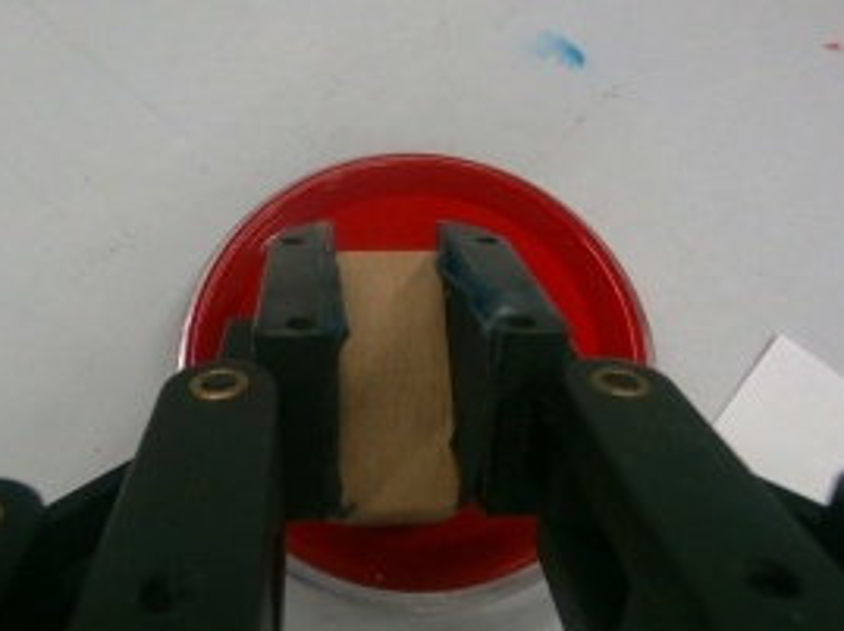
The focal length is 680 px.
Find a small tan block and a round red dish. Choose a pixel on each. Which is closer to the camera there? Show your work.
Small tan block: pixel (396, 378), depth ≈ 9.4 cm
Round red dish: pixel (607, 284), depth ≈ 11.5 cm
Depths: 9.4 < 11.5
Closer to the camera: small tan block
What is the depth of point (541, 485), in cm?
8.3
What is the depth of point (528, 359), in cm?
7.8
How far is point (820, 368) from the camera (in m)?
0.124
